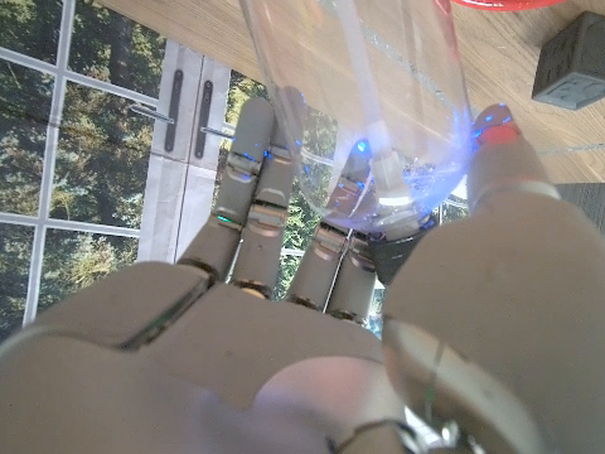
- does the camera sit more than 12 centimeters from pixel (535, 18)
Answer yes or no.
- yes
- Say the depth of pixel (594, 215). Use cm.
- 111.6 centimeters
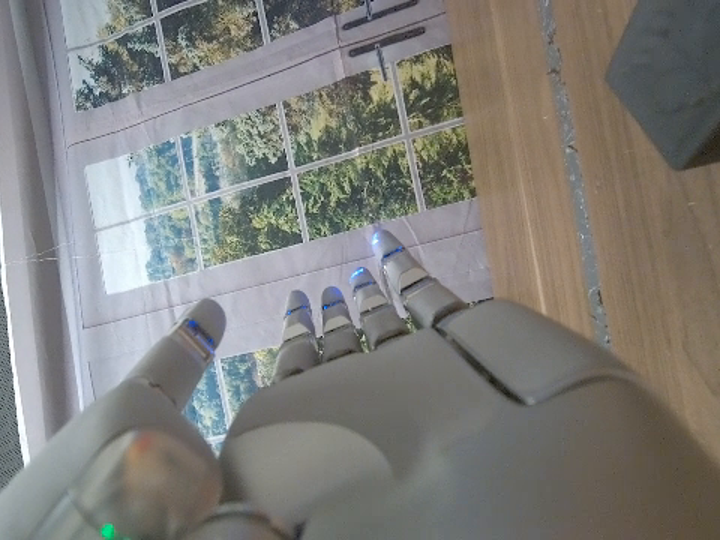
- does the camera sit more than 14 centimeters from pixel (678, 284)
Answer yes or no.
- yes
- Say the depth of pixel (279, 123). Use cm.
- 58.2 centimeters
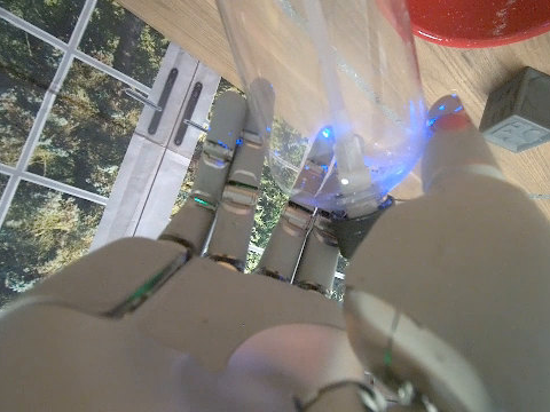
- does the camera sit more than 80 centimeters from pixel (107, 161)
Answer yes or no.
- no
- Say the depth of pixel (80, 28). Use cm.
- 47.2 centimeters
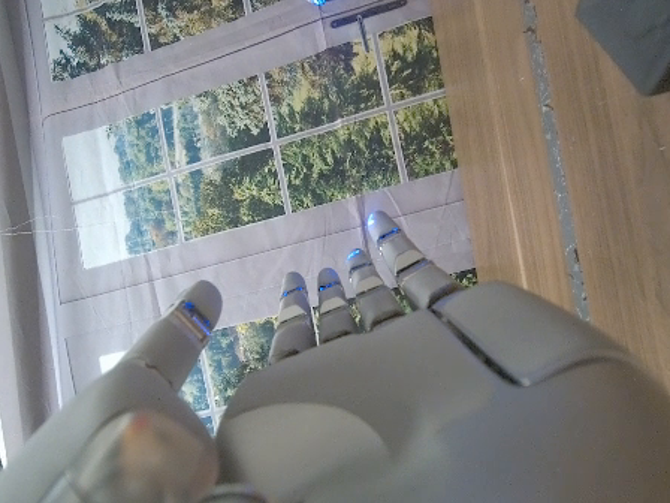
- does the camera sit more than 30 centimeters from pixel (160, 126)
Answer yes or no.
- yes
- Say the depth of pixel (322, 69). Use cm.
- 57.3 centimeters
